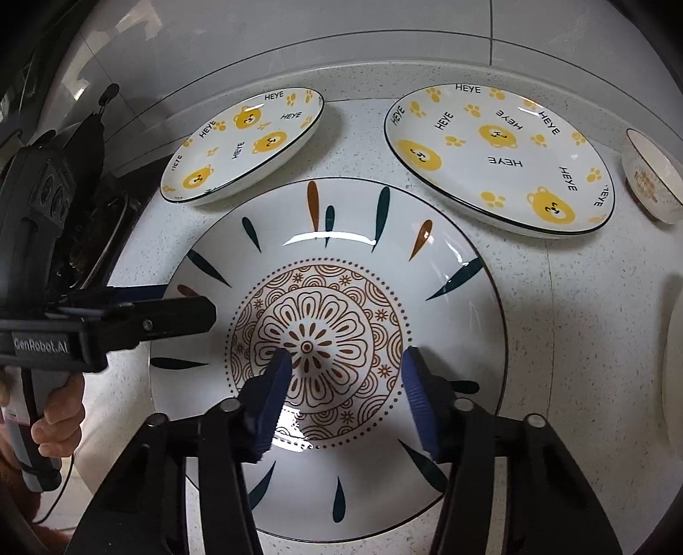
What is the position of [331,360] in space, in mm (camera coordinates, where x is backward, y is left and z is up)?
(-130, 6, -39)

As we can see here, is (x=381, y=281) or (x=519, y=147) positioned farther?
(x=519, y=147)

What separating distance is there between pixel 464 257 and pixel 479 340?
39 mm

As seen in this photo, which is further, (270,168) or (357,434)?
(270,168)

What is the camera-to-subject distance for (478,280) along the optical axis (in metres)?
0.11

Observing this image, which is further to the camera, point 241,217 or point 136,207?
point 136,207

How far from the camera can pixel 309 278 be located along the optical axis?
152 mm

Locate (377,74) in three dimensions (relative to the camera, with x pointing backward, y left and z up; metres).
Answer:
(-0.225, -0.040, 0.240)

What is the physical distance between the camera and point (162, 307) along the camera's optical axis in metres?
0.10

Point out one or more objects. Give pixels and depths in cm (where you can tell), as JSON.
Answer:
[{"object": "patterned plate", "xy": [325, 342], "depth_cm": 13.5}, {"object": "small bowl", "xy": [653, 184]}]

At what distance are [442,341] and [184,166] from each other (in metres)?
0.33

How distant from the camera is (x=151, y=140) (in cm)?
35.7

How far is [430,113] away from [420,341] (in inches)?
8.11

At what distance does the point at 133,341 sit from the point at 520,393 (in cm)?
18.9

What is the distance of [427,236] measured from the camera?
0.419 ft

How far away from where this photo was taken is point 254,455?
0.07 metres

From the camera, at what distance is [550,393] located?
9.9 cm

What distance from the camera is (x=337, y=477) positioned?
0.330ft
